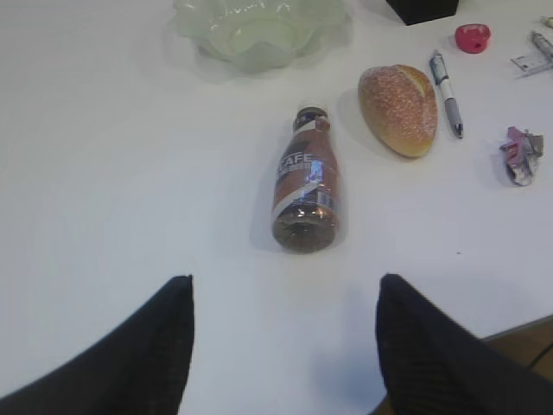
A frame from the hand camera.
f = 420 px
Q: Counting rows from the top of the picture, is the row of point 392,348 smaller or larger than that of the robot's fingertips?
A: larger
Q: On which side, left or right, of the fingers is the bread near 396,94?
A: right
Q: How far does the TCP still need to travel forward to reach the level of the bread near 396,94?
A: ~31.2 cm
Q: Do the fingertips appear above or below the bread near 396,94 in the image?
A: below
